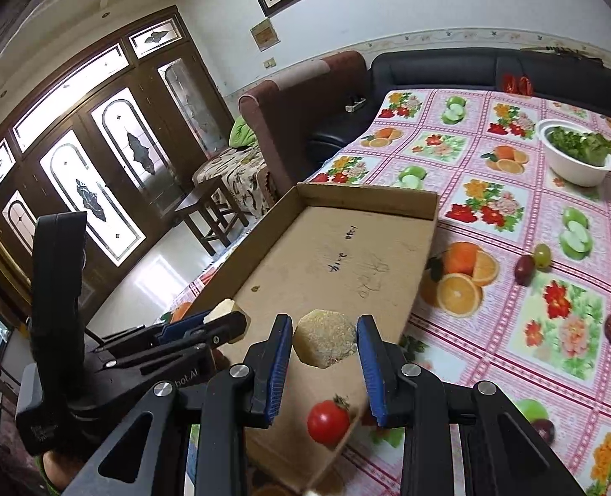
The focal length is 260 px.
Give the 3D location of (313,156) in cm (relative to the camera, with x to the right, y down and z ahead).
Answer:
(4.0, -54.0, 147.0)

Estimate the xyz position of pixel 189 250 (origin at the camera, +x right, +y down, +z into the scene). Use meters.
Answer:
(-1.068, 0.018, 2.224)

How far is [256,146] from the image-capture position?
2.197 m

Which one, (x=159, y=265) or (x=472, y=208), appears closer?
(x=472, y=208)

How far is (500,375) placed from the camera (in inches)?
5.41

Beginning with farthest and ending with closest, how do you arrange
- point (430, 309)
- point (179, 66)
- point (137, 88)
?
point (179, 66), point (137, 88), point (430, 309)

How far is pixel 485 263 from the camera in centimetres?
21.0

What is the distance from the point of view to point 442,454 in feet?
0.128

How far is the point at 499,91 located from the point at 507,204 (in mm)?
1187

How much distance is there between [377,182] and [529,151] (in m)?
0.277

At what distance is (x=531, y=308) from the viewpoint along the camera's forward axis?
0.517 ft

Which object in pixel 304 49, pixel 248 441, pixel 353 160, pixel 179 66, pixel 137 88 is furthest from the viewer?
pixel 179 66

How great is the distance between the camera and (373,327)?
105 millimetres

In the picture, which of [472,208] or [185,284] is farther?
[185,284]

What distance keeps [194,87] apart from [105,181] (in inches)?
60.64

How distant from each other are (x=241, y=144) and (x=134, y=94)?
1484 millimetres

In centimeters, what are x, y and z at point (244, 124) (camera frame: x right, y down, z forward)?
(-62.2, -122.7, 233.3)

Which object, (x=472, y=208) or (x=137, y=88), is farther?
(x=137, y=88)

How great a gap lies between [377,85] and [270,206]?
43.08 inches

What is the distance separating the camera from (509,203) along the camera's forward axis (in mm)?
241

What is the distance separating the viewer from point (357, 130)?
1279 millimetres

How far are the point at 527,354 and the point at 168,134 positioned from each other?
10.843ft

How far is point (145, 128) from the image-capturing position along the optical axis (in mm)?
2288
